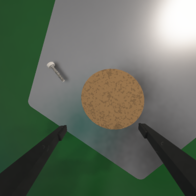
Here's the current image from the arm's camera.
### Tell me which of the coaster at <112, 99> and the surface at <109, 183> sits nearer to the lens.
the coaster at <112, 99>

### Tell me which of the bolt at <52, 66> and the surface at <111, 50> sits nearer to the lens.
the surface at <111, 50>

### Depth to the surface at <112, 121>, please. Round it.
17cm

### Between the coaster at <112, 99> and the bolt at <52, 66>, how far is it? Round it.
11cm

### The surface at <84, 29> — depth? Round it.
15cm

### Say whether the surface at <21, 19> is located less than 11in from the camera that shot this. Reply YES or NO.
YES

